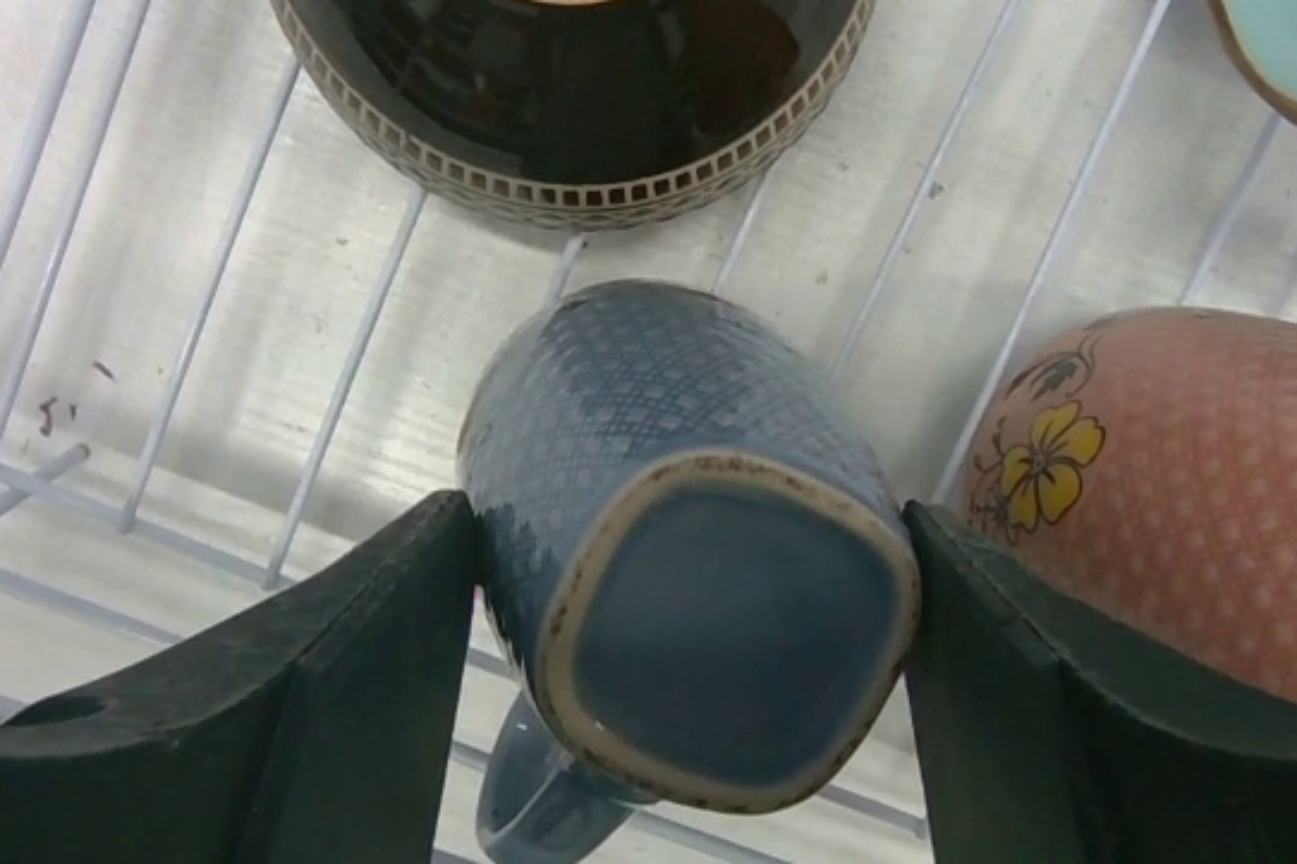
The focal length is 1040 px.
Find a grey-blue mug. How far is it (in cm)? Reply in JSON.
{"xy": [699, 556], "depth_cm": 12.1}
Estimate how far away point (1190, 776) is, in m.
0.061
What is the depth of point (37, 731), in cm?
6.7
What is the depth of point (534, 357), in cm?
16.4
